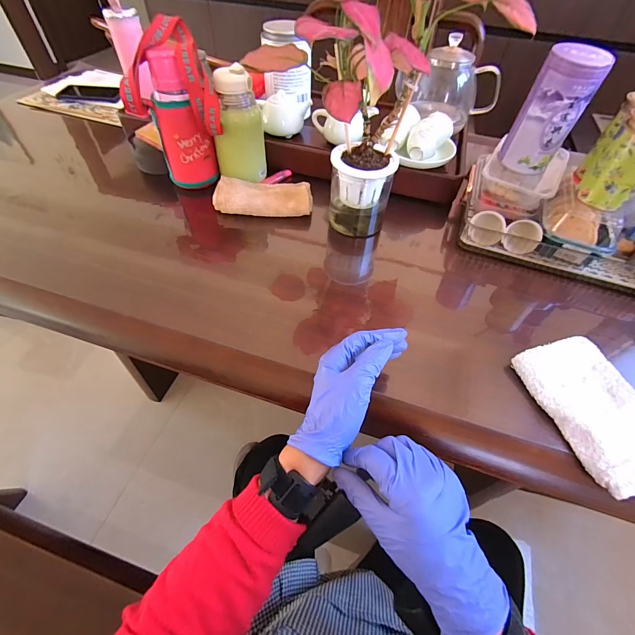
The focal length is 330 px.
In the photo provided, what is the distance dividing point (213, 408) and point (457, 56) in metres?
1.143

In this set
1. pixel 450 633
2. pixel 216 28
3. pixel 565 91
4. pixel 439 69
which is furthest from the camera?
pixel 216 28

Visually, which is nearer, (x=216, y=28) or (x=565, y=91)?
(x=565, y=91)

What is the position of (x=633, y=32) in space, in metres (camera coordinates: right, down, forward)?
(1.333, -1.202, 1.382)

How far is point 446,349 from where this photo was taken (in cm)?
102.1

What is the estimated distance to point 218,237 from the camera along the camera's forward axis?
0.771 meters

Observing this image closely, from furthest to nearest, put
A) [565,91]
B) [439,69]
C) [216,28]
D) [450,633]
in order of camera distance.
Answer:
[216,28] > [439,69] > [565,91] > [450,633]

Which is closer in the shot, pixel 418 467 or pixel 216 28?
pixel 418 467

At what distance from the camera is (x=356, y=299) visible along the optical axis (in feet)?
2.555

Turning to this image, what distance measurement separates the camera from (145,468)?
3.331ft

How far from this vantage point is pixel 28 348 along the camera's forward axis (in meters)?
1.256

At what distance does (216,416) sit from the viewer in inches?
44.46

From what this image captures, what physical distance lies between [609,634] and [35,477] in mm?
1626

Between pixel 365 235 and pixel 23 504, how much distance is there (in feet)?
3.877

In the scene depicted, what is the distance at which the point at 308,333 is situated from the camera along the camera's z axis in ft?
2.747

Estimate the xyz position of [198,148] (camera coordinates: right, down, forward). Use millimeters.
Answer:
(-218, -310, 602)

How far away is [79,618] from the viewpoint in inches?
21.98

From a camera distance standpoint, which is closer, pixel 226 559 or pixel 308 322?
pixel 226 559

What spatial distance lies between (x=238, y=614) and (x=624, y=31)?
2277 mm

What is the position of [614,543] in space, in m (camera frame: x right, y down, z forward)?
(0.831, 0.632, 0.919)

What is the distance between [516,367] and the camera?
1.361ft

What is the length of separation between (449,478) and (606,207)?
0.466 m

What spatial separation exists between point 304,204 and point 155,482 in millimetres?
966
